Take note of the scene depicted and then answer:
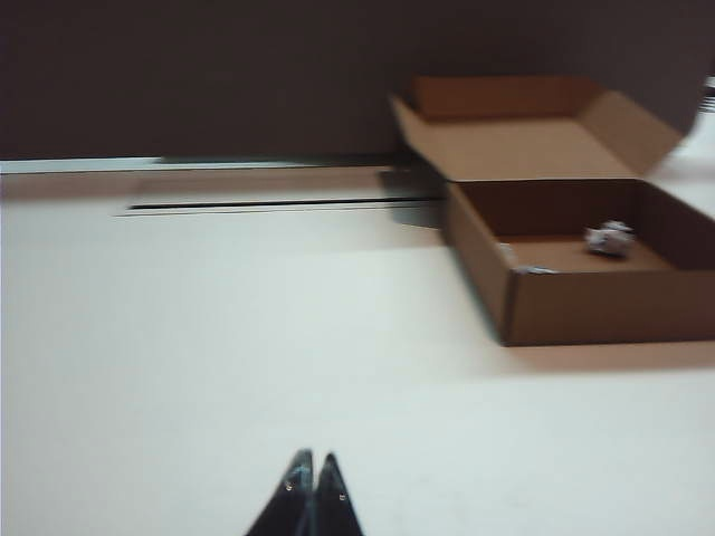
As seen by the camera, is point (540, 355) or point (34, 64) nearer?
point (540, 355)

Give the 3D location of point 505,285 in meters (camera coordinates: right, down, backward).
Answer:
(0.097, 0.011, -0.356)

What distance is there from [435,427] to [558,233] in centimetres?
31.1

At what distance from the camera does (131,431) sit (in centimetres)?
30.2

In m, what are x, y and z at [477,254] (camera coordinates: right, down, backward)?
(0.092, -0.013, -0.421)

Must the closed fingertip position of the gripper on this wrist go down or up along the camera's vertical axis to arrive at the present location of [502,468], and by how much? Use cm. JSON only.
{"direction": "down", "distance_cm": 7.1}

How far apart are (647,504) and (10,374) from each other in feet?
1.303

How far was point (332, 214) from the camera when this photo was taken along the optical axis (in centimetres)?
57.8

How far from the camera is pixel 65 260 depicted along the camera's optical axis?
48.3cm

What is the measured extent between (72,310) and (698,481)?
1.461 feet

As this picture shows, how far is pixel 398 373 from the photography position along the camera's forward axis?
1.133 feet

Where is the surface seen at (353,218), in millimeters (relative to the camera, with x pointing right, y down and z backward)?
(-15, -58, -572)

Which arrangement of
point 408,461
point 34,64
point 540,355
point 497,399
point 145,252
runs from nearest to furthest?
point 408,461 < point 497,399 < point 540,355 < point 145,252 < point 34,64

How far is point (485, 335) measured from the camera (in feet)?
1.260

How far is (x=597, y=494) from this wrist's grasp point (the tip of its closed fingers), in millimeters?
228

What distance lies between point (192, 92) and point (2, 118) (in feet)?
0.783

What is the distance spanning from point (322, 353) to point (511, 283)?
142 millimetres

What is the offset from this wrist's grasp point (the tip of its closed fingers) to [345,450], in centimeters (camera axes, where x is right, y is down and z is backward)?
(-0.3, 6.5, -19.4)

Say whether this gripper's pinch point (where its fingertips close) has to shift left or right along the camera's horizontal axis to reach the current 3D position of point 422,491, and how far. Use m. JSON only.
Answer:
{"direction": "right", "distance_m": 0.038}

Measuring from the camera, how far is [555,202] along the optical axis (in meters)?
0.522

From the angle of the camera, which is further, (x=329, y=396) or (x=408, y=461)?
(x=329, y=396)

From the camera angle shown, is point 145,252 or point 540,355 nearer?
point 540,355

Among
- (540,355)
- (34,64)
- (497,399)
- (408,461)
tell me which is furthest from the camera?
(34,64)

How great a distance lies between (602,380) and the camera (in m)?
0.342

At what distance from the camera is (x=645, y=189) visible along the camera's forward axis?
0.516 m

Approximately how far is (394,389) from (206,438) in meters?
0.119

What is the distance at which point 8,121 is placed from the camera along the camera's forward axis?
0.638 meters
